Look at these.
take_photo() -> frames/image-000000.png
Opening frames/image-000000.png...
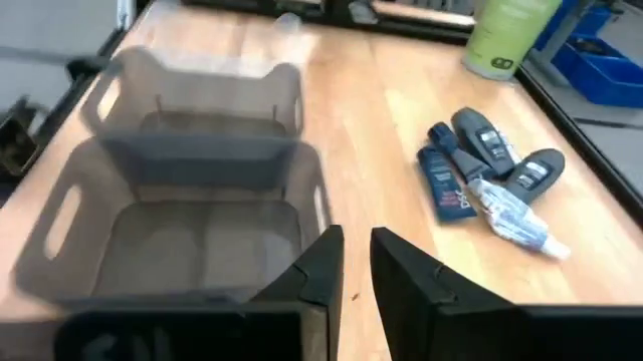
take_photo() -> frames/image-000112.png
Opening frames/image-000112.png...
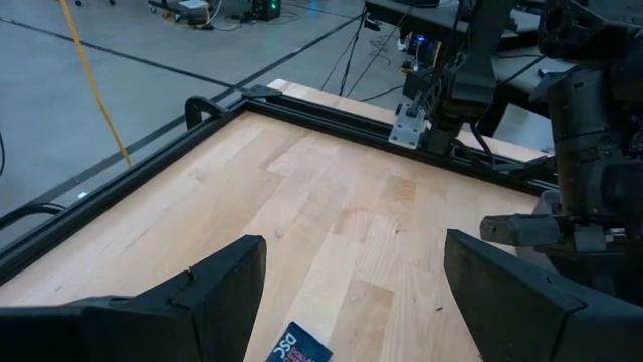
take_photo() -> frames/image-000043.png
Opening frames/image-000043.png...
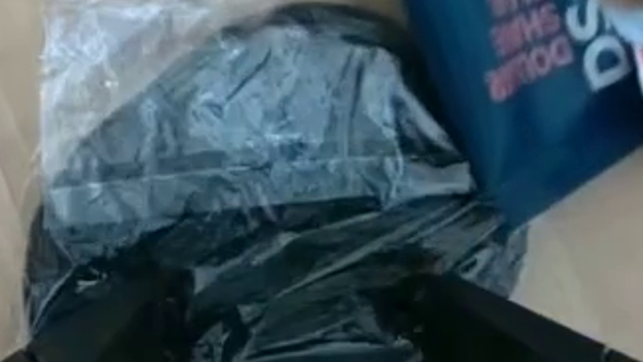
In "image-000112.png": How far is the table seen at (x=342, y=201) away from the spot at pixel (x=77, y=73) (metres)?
3.016 m or so.

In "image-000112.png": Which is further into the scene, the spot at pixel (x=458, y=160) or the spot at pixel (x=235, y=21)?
That's the spot at pixel (x=235, y=21).

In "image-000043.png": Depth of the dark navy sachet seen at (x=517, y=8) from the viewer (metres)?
About 0.117 m from the camera.

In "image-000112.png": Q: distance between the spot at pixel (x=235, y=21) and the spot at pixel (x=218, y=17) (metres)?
Estimated: 0.238 m.

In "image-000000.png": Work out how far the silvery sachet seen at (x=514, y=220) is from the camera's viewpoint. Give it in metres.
0.370 m.

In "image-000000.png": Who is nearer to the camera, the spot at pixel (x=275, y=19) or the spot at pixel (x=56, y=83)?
It's the spot at pixel (x=56, y=83).

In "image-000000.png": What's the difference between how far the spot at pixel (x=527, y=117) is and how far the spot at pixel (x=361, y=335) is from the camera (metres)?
About 0.283 m.

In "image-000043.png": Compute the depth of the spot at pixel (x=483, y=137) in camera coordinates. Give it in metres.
0.115 m from the camera.

